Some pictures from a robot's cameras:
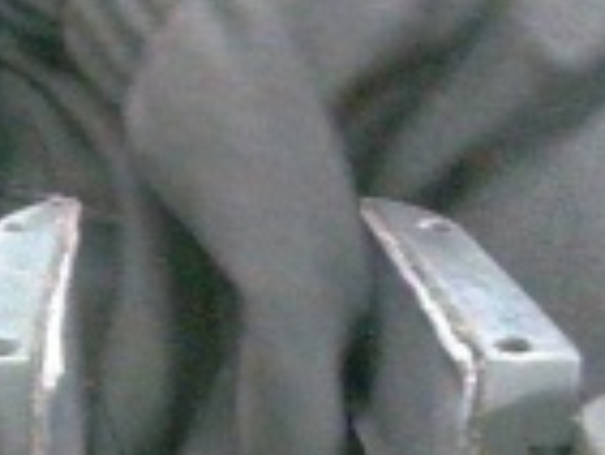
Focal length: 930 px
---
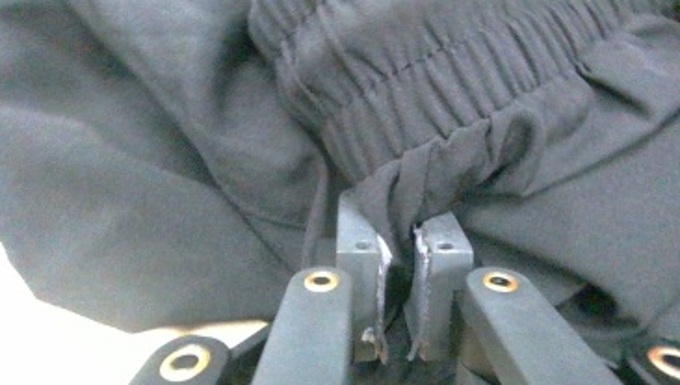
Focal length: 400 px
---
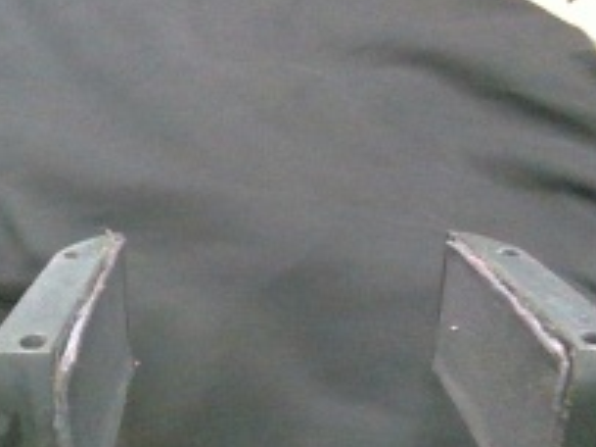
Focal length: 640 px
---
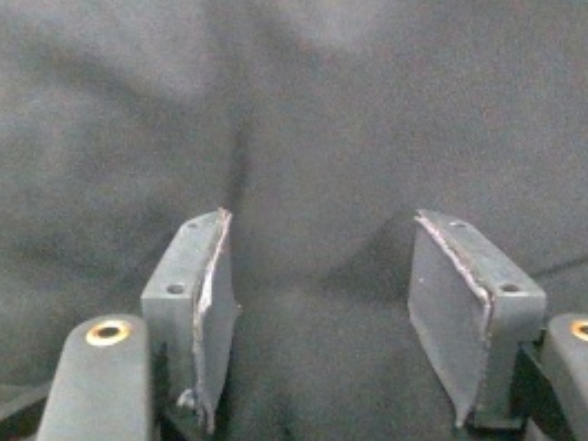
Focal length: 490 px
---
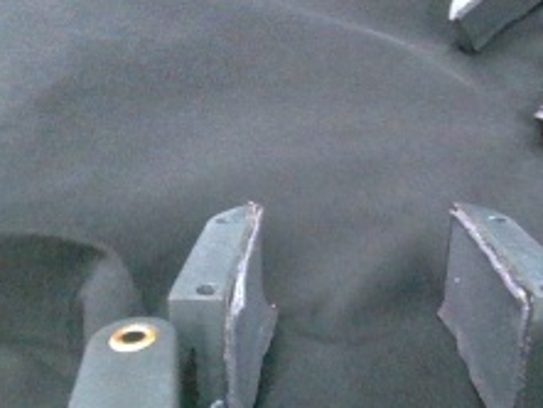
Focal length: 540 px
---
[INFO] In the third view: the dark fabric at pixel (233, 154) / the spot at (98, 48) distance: 6.6 cm
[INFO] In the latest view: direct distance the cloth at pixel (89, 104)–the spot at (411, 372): 12.1 cm
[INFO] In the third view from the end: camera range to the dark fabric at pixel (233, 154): 21.3 cm
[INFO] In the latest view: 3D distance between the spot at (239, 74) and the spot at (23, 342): 10.5 cm
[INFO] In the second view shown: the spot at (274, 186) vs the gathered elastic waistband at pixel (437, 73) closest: the gathered elastic waistband at pixel (437, 73)
